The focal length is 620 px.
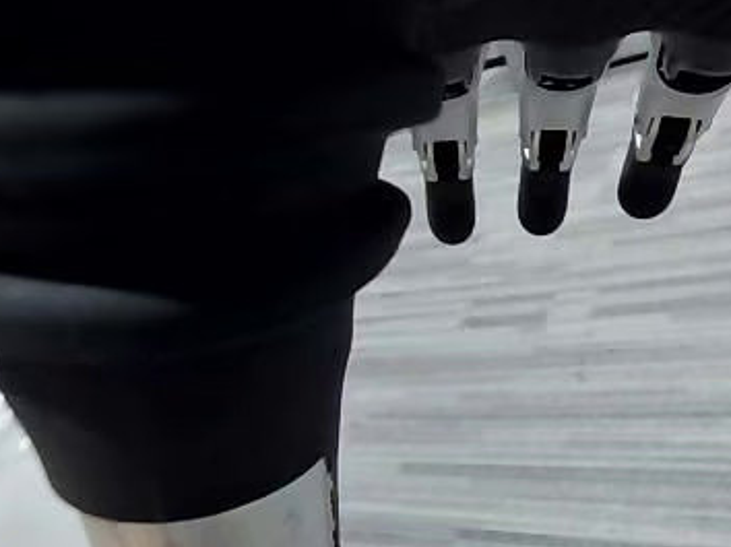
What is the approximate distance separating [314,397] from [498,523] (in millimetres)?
867

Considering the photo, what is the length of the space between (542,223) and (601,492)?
739 millimetres

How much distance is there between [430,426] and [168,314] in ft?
3.511

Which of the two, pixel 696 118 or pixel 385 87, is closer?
pixel 385 87

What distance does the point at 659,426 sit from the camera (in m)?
0.868

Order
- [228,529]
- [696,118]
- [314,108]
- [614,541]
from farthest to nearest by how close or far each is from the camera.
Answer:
[614,541] → [696,118] → [228,529] → [314,108]

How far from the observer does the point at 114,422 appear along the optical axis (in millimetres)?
60

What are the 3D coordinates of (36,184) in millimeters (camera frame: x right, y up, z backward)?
(-24, 6, -51)

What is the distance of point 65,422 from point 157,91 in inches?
1.26

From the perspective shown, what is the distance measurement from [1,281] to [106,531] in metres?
0.036

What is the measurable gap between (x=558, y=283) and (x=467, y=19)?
1.303 meters

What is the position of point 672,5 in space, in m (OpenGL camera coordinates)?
(0.035, 0.031, -0.071)

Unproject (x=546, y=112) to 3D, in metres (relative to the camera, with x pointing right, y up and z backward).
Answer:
(0.046, 0.041, -0.160)

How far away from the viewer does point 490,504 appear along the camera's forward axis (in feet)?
2.869

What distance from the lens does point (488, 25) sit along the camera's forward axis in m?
0.072

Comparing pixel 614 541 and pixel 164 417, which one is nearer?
pixel 164 417

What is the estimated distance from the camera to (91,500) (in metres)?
0.066

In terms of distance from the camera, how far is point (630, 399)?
0.939 meters

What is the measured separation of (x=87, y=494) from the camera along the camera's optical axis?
0.066m

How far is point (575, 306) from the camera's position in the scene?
121.7cm

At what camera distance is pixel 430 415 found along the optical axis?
1.105m

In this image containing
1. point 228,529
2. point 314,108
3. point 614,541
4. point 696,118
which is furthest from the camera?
point 614,541

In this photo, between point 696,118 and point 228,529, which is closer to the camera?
point 228,529
